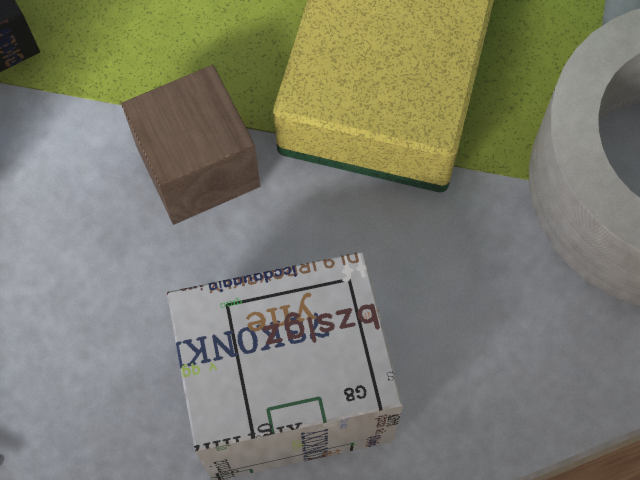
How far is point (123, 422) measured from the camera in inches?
16.37

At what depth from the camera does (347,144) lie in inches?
16.91

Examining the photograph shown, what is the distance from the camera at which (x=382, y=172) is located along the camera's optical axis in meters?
0.446

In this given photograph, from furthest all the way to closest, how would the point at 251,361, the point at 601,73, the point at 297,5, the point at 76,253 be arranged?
the point at 297,5, the point at 76,253, the point at 601,73, the point at 251,361

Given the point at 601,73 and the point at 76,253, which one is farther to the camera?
the point at 76,253

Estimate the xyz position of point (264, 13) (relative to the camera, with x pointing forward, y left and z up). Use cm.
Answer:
(48.2, 2.4, 10.0)

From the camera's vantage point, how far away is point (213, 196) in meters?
0.438

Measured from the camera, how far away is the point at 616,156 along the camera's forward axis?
1.496ft

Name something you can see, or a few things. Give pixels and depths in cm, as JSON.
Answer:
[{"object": "cube", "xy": [193, 143], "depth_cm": 41.4}]

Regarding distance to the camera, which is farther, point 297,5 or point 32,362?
point 297,5

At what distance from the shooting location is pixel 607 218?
392 mm

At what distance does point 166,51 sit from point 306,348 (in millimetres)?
174

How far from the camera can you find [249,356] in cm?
36.2

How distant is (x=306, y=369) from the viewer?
36.1 cm

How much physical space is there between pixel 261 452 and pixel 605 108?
203 mm

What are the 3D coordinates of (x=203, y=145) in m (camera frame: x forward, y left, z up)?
(0.414, 0.044, 0.036)

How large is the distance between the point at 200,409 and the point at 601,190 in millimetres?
164

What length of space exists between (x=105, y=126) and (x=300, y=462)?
165mm
